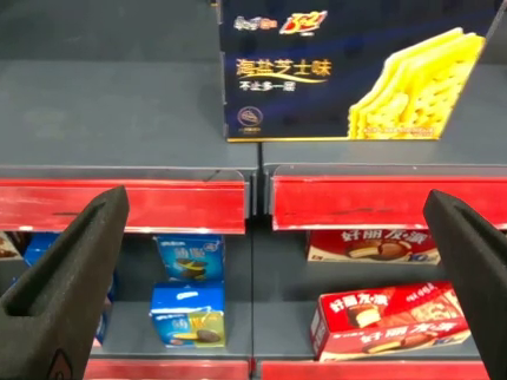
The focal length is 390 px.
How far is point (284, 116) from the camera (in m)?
0.263
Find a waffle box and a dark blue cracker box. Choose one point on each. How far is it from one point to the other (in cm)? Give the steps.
Waffle box: at (346, 70), depth: about 23.6 cm
Dark blue cracker box: at (186, 312), depth: about 50.6 cm
Difference in the image plane: about 26.2 cm
Depth difference = 50.6 - 23.6 = 27.0 cm
Distance = sqrt(difference in the image plane^2 + depth difference^2) = sqrt(26.2^2 + 27.0^2) = 37.6 cm
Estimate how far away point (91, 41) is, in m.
0.376
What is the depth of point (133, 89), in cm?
32.7
